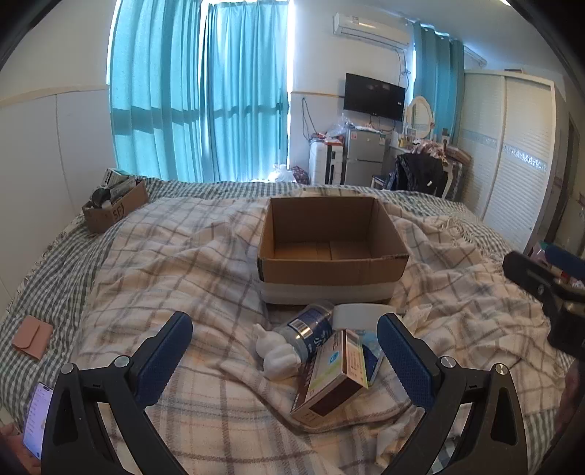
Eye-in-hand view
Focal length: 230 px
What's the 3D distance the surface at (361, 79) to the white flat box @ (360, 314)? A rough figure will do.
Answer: 248 centimetres
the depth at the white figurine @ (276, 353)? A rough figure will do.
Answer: 24 centimetres
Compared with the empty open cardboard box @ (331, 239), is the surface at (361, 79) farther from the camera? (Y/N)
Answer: Y
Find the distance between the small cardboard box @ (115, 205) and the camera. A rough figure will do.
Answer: 51 centimetres
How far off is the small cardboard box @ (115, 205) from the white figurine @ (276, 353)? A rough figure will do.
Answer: 61 centimetres
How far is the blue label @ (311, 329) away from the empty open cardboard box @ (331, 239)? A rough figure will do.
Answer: 26 centimetres
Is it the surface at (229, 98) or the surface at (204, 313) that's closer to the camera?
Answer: the surface at (204, 313)
